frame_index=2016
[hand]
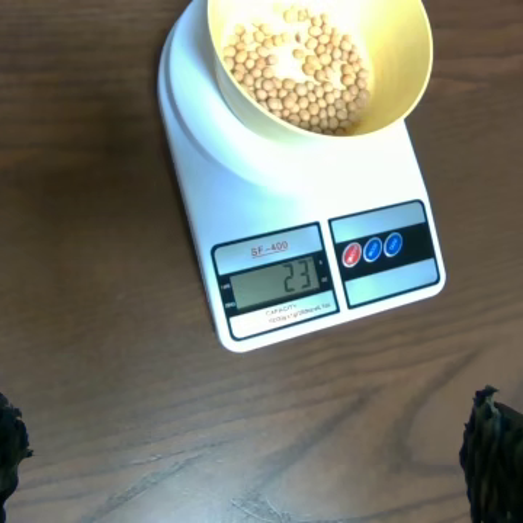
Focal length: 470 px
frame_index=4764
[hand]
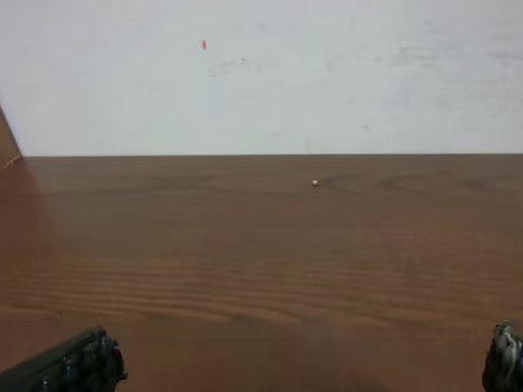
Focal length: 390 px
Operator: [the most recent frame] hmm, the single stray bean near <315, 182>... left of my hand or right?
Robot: right
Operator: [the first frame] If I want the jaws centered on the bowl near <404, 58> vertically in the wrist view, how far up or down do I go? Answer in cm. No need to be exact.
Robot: up: 6 centimetres
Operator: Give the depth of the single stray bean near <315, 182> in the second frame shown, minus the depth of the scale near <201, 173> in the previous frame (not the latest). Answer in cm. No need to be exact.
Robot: 27 centimetres
